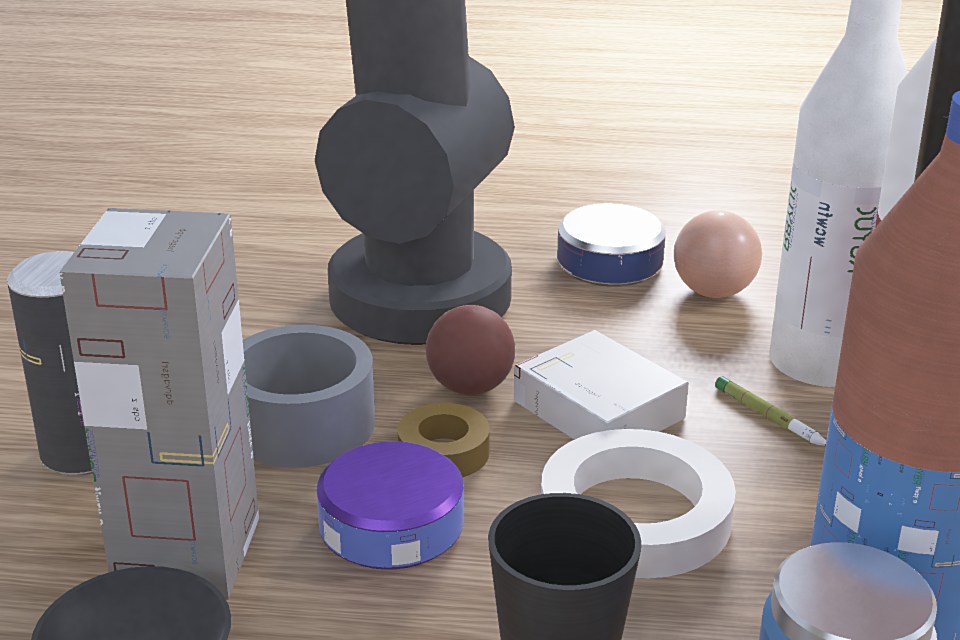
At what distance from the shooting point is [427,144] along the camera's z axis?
0.933m

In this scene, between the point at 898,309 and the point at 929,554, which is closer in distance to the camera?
the point at 898,309

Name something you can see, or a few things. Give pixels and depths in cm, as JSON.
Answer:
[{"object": "pen", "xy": [769, 411], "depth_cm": 92.3}]

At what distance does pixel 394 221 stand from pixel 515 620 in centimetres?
38.8

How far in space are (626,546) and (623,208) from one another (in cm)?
50.1

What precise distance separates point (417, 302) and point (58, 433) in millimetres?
268

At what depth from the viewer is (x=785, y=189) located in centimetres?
124.8

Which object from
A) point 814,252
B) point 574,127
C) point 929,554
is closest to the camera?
point 929,554

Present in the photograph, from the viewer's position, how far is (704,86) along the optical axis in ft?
4.835

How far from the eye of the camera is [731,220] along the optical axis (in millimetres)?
1042

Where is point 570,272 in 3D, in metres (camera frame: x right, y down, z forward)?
(0.071, -0.037, 1.097)

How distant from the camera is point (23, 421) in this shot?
0.923 metres

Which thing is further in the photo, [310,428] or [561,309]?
[561,309]

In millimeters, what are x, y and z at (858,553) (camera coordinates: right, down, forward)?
(168, 104, 621)

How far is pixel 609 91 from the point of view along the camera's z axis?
1.460 meters

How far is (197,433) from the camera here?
28.24 inches

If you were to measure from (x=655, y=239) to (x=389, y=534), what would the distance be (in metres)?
0.403

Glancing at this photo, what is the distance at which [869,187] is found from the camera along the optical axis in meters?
0.890
